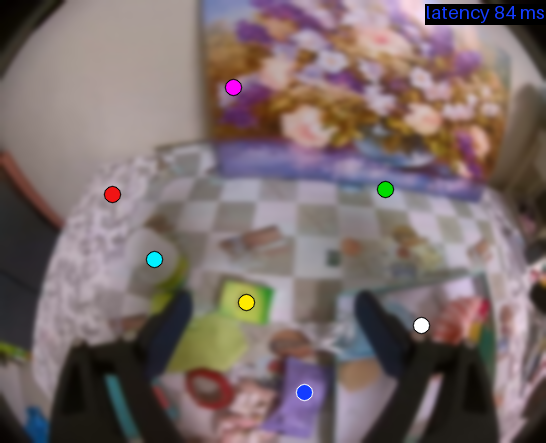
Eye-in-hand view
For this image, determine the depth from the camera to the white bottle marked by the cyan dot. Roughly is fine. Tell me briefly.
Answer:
The depth is 20 cm.
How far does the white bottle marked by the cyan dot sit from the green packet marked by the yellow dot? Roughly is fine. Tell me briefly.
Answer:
Close to 12 cm.
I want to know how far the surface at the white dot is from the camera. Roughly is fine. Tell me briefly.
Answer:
20 cm or so.
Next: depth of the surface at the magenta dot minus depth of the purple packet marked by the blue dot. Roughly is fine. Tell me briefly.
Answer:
It's 7 cm deeper.
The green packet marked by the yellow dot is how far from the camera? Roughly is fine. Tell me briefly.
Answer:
It's 24 cm away.
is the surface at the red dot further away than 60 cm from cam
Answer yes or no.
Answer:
No.
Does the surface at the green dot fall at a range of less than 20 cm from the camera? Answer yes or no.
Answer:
No.
